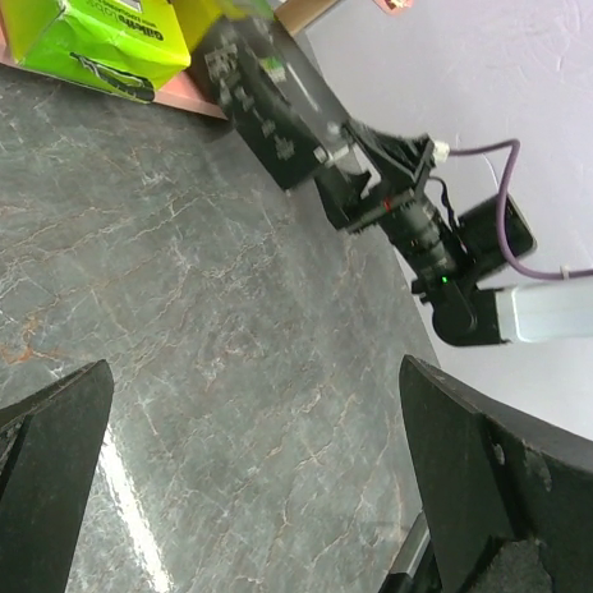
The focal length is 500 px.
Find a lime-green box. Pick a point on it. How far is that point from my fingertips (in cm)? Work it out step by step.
Where the fingertips would meet: pixel (254, 371), depth ≈ 14.9 cm
Lime-green box: pixel (120, 47), depth ≈ 29.2 cm
Forward = object depth − fingertip depth = 29.2 − 14.9 = 14.3 cm
Right of the fingertips ≈ -8.0 cm
Down from the fingertips ≈ -17.2 cm
Straight-line distance = √(forward² + right² + down²) = √(14.3² + (-8.0)² + (-17.2)²) = 23.8 cm
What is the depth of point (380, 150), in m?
0.45
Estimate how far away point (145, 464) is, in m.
0.30
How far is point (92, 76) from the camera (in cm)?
30.6
